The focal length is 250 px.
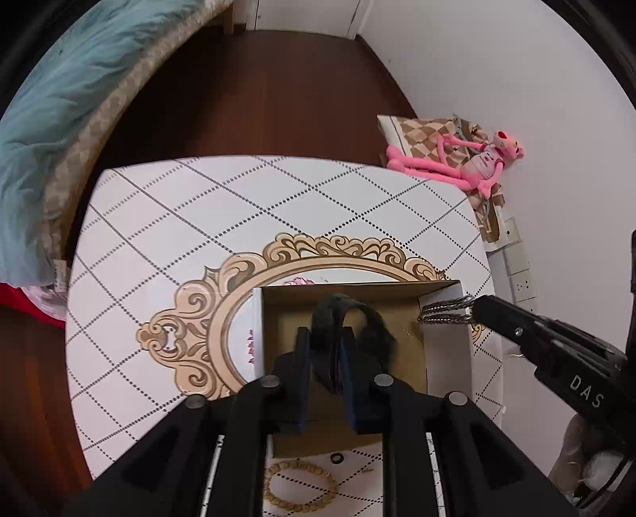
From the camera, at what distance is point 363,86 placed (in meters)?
1.120

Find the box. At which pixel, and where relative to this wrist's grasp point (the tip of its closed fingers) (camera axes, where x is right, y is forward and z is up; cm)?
(445, 358), offset (12.5, 7.8, -5.3)

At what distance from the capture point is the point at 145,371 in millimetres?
177

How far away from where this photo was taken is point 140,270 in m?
0.204

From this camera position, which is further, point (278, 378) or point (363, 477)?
point (363, 477)

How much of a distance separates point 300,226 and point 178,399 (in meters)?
0.217

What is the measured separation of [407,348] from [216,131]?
99.7 cm

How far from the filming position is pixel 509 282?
618 mm

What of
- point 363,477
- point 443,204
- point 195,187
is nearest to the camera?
point 363,477

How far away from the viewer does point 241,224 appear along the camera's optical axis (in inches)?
9.55

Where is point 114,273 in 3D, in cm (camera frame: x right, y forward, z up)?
(-22.2, 19.4, -0.3)

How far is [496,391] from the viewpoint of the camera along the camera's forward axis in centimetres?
25.0

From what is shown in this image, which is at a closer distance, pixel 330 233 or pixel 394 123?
pixel 330 233

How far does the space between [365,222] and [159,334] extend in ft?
0.827

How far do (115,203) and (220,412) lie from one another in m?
0.292

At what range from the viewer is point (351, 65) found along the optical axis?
3.937 ft

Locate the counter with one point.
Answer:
(167, 247)

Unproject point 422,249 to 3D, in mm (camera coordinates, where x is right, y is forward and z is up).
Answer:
(127, 284, 25)

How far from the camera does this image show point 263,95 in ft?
3.023

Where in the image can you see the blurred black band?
(338,314)
